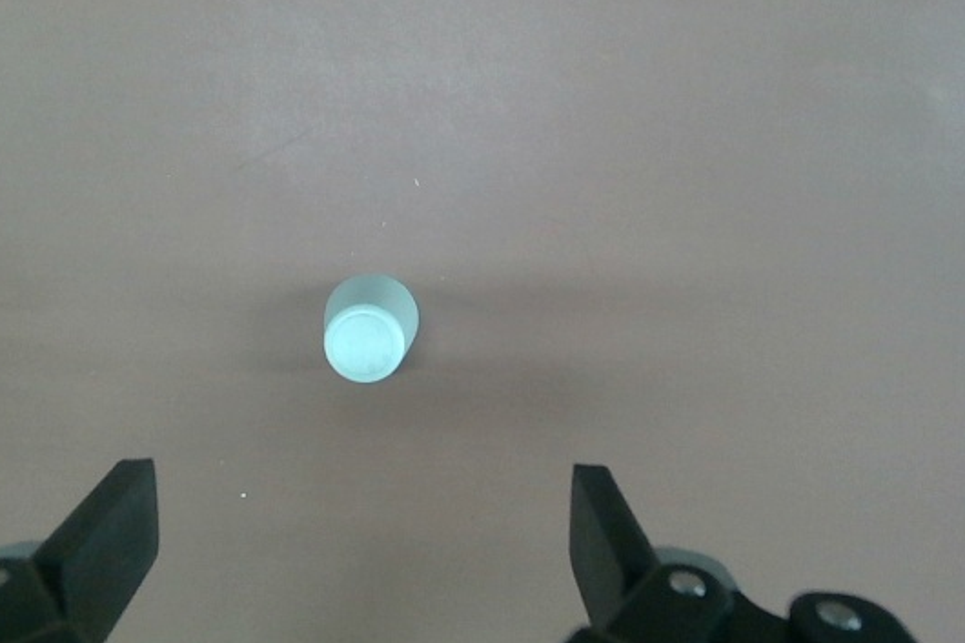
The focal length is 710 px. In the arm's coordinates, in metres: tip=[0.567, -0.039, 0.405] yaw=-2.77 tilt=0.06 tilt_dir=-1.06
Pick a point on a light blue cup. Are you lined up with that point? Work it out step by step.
Light blue cup: at (370, 312)
Going straight down, the gripper lands at: (403, 268)
Gap right in the picture ~ -0.022 m
Gap up in the picture ~ -0.020 m
Picture right, in the arm's axes = (cos(yaw), sin(yaw)) = (cos(-2.77), sin(-2.77)) = (-0.932, -0.363)
Picture up, in the arm's axes = (-sin(yaw), cos(yaw)) = (0.363, -0.932)
Move = gap right * picture right + gap up * picture up = -0.022 * (-0.932, -0.363) + (-0.020) * (0.363, -0.932) = (0.013, 0.027) m
Goal = tip + move = (0.567, -0.039) + (0.013, 0.027) = (0.580, -0.012) m
Length of the move = sqrt(0.013**2 + 0.027**2) = 0.030 m
Lined up (within 0.02 m)? 0.030 >= 0.02, so no
